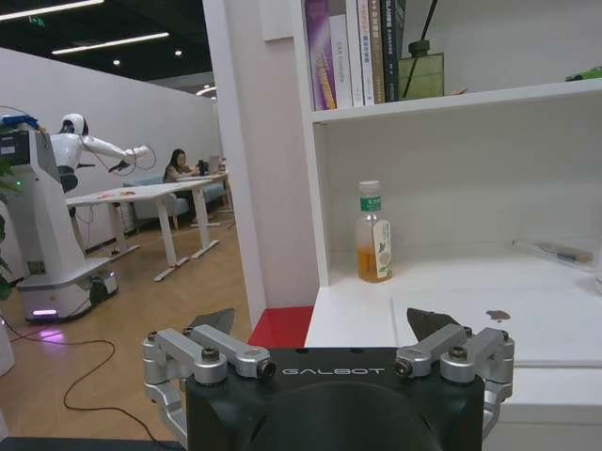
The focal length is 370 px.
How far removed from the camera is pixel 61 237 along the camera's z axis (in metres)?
2.52

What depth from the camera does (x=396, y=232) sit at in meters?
0.95

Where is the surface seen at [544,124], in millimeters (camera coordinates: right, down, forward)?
(549, -242, 833)

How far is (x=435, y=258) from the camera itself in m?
0.85

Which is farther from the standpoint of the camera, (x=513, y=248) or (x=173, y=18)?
(x=173, y=18)

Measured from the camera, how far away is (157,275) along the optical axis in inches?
130.26

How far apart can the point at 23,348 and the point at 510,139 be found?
277.6 cm

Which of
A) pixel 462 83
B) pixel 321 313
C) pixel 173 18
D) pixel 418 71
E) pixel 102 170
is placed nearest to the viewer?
pixel 321 313

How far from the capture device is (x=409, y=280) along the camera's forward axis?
0.75 m

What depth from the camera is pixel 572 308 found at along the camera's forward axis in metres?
0.55

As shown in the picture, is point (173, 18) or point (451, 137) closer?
point (451, 137)

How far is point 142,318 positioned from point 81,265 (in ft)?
2.22

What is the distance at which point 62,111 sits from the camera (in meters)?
4.07

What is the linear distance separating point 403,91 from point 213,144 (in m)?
6.32

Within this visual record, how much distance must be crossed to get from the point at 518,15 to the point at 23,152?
2.69m

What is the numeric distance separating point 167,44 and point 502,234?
6.60m

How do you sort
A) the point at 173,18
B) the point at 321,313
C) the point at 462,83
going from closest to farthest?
the point at 321,313 < the point at 462,83 < the point at 173,18

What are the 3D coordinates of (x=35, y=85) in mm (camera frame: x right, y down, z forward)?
(-2737, -1490, 3766)

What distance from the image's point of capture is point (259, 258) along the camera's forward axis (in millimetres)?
1025

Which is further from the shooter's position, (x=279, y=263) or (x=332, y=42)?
(x=279, y=263)

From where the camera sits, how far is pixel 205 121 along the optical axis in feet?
21.09

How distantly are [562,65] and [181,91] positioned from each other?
642.8cm

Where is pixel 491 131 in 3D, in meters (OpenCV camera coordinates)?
(0.439, -0.232, 0.852)
